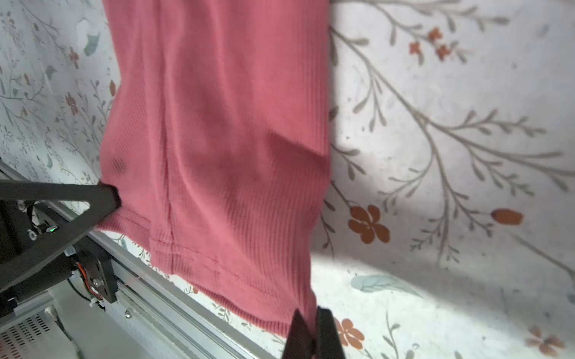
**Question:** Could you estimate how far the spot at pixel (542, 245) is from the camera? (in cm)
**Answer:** 7.2cm

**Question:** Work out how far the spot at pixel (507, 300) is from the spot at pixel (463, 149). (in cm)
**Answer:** 5.4cm

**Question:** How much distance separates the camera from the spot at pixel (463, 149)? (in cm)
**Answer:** 7.8cm

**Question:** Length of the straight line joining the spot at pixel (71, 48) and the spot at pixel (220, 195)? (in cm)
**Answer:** 19.4cm

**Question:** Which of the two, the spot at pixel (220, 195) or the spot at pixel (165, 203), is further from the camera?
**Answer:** the spot at pixel (165, 203)

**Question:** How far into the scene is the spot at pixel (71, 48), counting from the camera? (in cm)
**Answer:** 21.6cm

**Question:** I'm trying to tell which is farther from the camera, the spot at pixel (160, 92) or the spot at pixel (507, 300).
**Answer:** the spot at pixel (160, 92)

